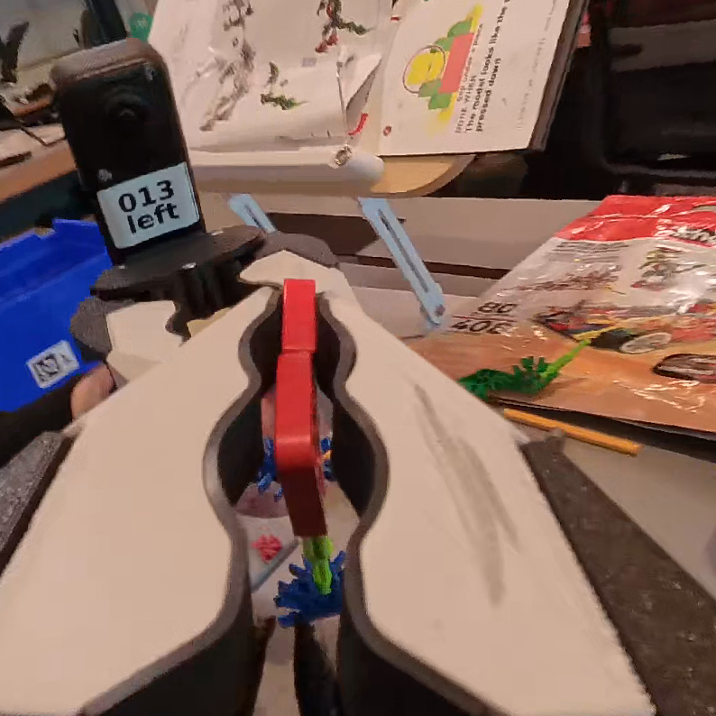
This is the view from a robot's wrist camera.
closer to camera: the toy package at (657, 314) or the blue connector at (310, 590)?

The closer one is the blue connector.

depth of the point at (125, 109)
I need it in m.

Looks like 0.275m.

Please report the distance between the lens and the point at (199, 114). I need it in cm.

Maybe 56.4cm.

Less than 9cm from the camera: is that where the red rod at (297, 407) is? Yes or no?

no

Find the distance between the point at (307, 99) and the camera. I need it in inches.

Estimated at 19.0in.

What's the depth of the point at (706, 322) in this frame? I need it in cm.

It's 50.5cm away.

